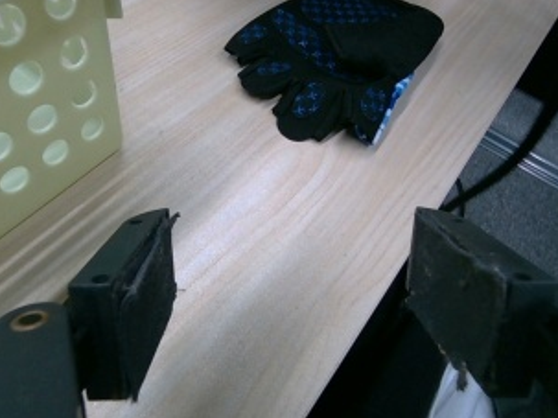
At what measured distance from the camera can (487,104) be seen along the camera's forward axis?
0.217 m

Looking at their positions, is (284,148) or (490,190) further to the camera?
(490,190)

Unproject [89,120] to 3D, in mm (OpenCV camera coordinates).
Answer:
(-63, -30, 130)

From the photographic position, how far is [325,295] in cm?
14.0

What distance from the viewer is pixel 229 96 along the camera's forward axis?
186 millimetres

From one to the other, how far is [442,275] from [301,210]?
0.260ft

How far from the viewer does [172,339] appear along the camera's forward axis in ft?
0.404

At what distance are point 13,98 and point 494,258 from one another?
0.117 meters

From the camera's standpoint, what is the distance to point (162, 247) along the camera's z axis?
85 millimetres

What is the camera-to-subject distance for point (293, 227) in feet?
0.503

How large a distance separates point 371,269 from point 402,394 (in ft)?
0.305

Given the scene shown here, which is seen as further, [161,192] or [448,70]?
[448,70]

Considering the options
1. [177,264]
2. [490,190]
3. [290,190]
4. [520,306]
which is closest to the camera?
[520,306]

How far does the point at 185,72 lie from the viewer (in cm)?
19.0

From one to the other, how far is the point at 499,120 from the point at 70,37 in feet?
4.450

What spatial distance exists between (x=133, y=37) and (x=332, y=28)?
0.100 m

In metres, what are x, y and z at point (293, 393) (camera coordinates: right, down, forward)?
(0.004, 0.056, 0.121)

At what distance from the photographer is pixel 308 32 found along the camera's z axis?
0.677 ft

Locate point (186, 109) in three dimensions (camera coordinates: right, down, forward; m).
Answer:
(-0.041, -0.045, 0.177)

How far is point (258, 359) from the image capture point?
125mm

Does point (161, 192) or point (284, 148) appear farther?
point (284, 148)

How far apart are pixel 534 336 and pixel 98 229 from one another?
0.421ft

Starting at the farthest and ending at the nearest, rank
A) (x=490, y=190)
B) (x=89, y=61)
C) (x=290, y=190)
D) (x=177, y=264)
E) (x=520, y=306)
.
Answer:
(x=490, y=190) → (x=290, y=190) → (x=177, y=264) → (x=89, y=61) → (x=520, y=306)
